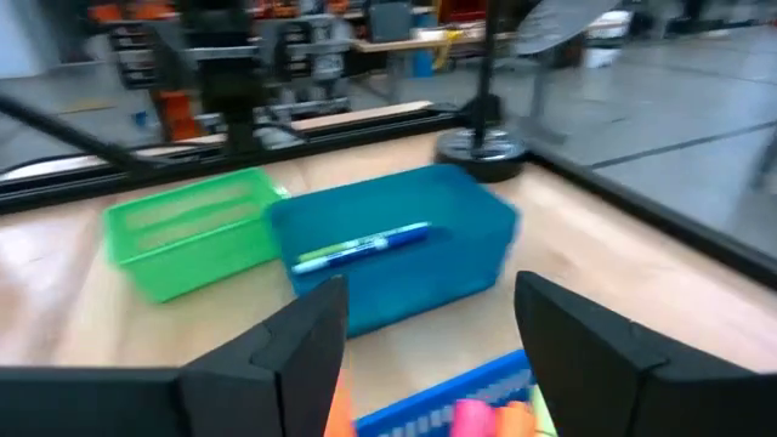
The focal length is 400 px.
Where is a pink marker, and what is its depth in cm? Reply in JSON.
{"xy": [474, 412], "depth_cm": 18.8}
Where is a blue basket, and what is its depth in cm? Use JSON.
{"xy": [421, 274], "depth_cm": 28.6}
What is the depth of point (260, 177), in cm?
41.5
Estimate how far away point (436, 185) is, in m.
0.39
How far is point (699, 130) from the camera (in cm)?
274.0
